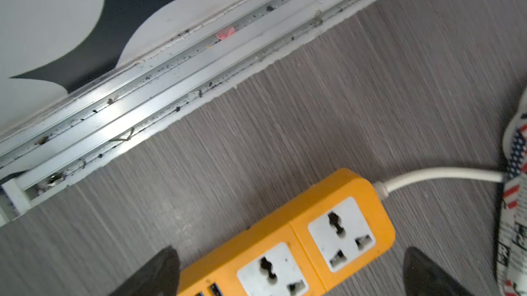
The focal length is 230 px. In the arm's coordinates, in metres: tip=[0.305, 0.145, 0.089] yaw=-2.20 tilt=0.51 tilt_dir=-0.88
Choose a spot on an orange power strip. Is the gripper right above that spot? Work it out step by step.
Orange power strip: at (271, 229)
Spot straight below the gripper: (276, 228)
Offset right in the picture ≈ -0.003 m
Offset up in the picture ≈ -0.001 m
Picture right, in the arm's axes = (cos(yaw), sin(yaw)) = (cos(-2.20), sin(-2.20)) = (-0.589, -0.808)
Picture up, in the arm's axes = (-sin(yaw), cos(yaw)) = (0.808, -0.589)
Move = offset right · picture right + offset up · picture up = -0.003 · (-0.589, -0.808) + (-0.001) · (0.808, -0.589) = (0.001, 0.003) m
Goal = tip + move = (0.305, 0.145) + (0.001, 0.003) = (0.306, 0.148) m
Length of the move = √(0.001² + 0.003²) = 0.003 m
Lined up (within 0.02 m)? 0.003 < 0.02, so yes
